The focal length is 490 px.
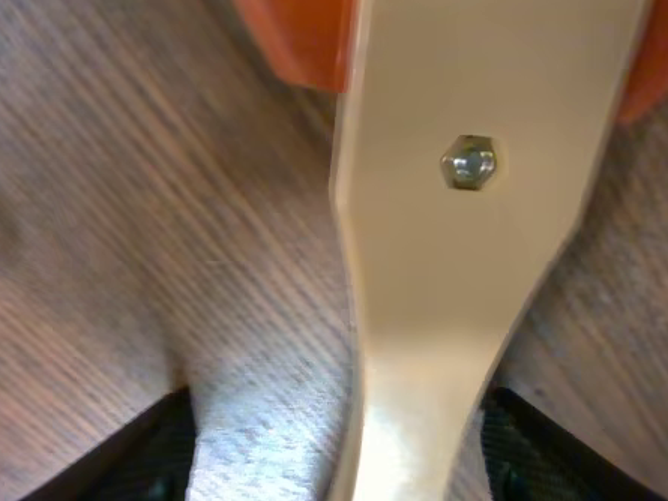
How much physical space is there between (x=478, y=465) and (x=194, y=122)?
0.09 metres

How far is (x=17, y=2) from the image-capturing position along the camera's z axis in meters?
0.07

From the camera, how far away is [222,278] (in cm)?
8.6

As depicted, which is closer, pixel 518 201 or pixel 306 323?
pixel 518 201

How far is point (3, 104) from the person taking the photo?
74 millimetres

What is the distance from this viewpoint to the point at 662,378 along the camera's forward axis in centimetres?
9.9

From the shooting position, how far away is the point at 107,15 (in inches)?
2.74

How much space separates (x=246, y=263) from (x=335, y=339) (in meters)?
0.02

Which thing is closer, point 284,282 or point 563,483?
point 563,483

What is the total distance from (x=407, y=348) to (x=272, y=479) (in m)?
0.05

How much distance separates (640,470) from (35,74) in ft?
0.47

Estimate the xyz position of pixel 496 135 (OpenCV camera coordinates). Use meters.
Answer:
(0.021, -0.015, 0.061)

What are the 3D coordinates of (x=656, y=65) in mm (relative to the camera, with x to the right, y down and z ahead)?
(40, -23, 60)

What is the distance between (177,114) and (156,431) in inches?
1.96

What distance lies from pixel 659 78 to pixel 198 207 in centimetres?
6.9

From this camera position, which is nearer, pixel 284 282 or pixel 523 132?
pixel 523 132

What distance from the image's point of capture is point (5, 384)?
9.3 cm

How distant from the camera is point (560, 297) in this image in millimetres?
90

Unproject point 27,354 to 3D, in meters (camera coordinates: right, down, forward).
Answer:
(-0.057, 0.019, 0.091)

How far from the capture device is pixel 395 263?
6.8 cm

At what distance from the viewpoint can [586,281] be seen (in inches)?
3.52
